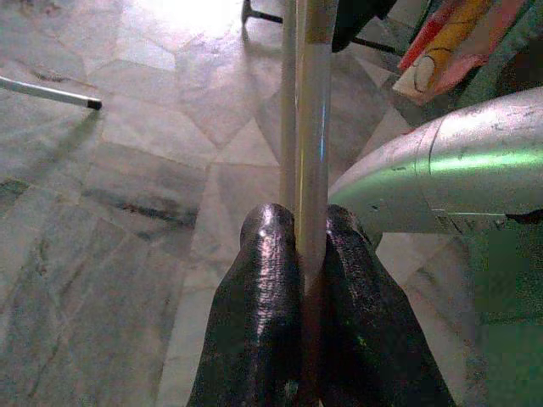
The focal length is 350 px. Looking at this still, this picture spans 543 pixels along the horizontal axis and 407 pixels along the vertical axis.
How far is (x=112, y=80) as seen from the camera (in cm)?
90.7

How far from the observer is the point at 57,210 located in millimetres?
737

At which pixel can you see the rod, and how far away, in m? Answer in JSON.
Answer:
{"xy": [310, 128], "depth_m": 0.067}

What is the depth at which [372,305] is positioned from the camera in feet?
0.19

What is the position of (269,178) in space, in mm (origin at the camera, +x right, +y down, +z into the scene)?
(-13, -64, 884)

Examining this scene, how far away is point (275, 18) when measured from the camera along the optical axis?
1.10m

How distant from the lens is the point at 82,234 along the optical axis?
72.7cm

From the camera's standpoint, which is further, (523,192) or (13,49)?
(13,49)

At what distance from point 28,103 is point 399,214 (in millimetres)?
909

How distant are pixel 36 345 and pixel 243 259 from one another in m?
0.75

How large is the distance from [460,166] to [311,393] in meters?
0.24

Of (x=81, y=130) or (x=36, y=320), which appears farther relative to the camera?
(x=81, y=130)

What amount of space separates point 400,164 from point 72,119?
0.82 m

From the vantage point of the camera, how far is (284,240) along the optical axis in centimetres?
6.9

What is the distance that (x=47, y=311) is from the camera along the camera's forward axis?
654mm

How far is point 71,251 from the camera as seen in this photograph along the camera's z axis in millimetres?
708

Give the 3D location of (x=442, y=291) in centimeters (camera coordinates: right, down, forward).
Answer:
(42.1, 21.9, 86.3)
